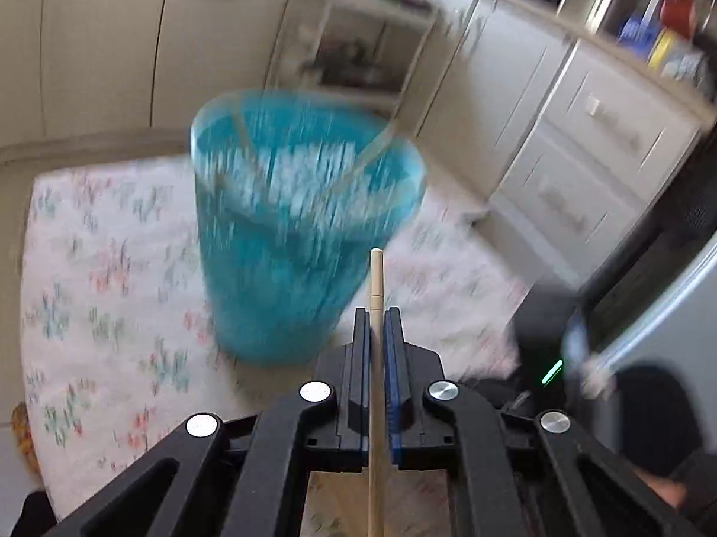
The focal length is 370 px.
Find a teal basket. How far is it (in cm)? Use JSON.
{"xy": [305, 185], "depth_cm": 26.3}
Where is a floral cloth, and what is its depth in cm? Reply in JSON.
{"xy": [121, 356], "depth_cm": 20.8}
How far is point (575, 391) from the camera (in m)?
0.146
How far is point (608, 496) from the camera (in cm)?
4.5
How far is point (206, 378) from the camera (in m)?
0.228
